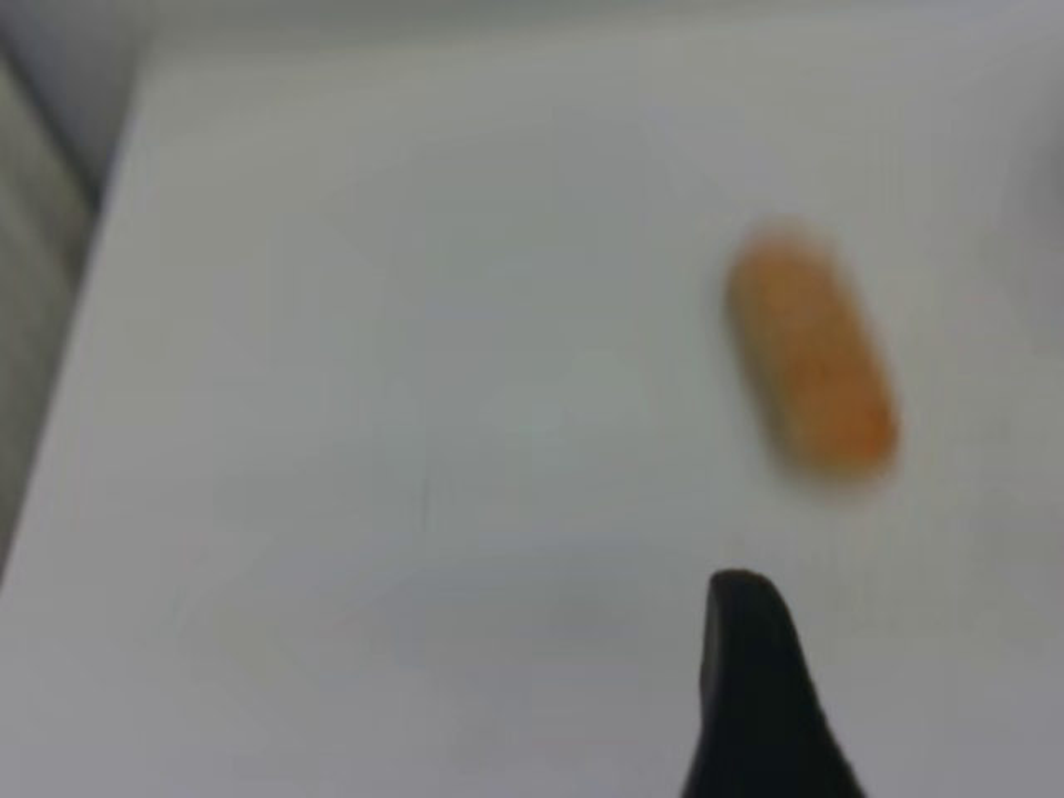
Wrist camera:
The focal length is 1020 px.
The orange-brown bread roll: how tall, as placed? It stands 0.041m high.
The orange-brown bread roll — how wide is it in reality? I'd put it at 0.062m.
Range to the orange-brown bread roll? Roughly 0.520m from the viewpoint.
